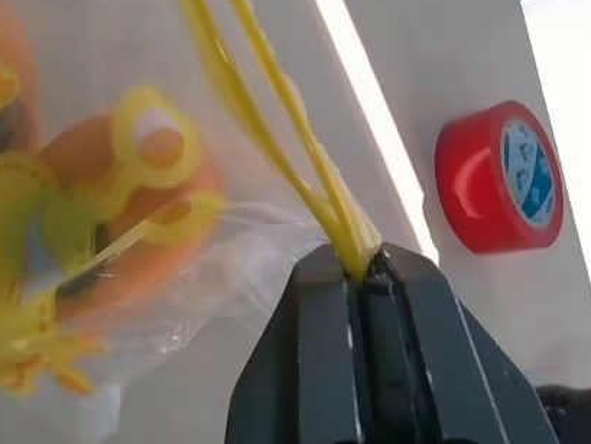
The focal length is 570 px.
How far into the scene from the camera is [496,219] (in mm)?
400

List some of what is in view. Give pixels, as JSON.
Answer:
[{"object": "bag", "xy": [61, 217]}]

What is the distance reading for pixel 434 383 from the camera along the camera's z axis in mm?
62

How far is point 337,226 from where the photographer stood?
8.6 centimetres

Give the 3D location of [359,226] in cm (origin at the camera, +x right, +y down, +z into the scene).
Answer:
(1.0, 0.1, 8.7)

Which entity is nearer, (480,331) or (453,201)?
(480,331)

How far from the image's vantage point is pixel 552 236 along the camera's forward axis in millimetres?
430

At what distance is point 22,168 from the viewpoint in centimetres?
15.3

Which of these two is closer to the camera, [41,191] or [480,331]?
[480,331]

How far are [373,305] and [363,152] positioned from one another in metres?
0.298

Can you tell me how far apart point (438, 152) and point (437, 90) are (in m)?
0.055

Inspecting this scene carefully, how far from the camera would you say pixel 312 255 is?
0.282 feet

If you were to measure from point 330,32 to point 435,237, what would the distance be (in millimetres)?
160

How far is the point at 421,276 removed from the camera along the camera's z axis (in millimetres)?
76

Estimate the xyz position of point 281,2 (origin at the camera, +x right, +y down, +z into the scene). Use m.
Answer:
(-0.009, -0.131, 0.335)

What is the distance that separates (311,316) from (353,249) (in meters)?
0.017

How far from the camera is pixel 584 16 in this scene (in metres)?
0.775

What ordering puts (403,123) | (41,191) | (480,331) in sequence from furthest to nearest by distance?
(403,123) → (41,191) → (480,331)
